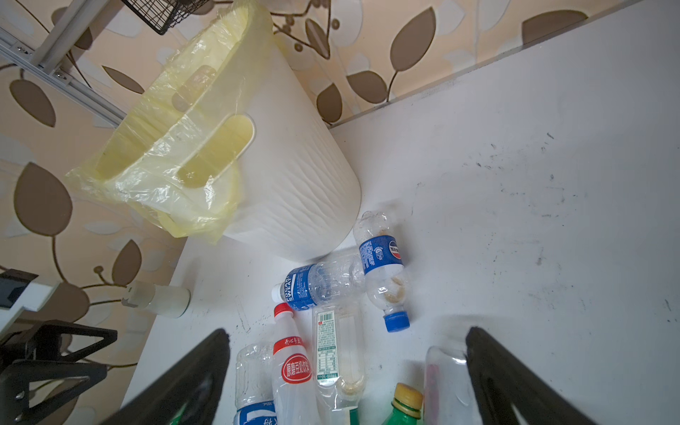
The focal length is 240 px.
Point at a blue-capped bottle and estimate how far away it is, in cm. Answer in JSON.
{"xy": [379, 250], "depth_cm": 32.7}
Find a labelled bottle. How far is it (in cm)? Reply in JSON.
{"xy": [338, 365], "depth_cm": 28.8}
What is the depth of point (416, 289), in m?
0.338
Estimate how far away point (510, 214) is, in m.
0.325
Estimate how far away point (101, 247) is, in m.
0.615
